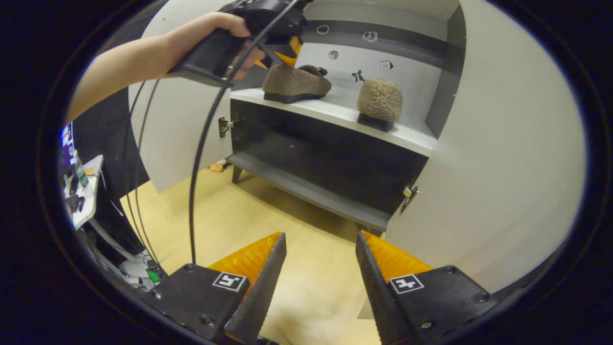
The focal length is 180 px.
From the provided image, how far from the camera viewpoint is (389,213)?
371 millimetres

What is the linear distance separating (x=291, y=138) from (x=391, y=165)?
357 mm

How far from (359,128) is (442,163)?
14.8 centimetres

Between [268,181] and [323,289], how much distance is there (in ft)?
1.062

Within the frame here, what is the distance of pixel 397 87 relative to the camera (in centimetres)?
20.6

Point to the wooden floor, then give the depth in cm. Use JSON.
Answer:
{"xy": [243, 217], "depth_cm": 46.1}

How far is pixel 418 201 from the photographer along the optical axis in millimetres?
232

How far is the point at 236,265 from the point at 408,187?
0.306m

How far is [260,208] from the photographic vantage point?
497 millimetres

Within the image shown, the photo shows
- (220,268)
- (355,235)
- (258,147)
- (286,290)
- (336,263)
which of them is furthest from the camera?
(258,147)

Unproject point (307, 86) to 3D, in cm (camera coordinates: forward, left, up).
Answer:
(31.2, 0.1, 19.4)

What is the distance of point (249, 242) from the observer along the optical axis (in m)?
0.397

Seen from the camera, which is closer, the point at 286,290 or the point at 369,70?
the point at 286,290

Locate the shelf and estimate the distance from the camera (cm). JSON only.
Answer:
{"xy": [408, 135], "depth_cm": 26.5}

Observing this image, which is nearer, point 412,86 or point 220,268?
point 220,268

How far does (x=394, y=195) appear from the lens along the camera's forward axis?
1.398ft

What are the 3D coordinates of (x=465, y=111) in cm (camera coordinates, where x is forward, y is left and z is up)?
(14.1, -20.1, 8.7)

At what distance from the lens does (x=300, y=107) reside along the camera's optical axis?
30.4cm

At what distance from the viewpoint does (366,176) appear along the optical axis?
48.3 centimetres

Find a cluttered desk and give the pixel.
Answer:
[83,189]
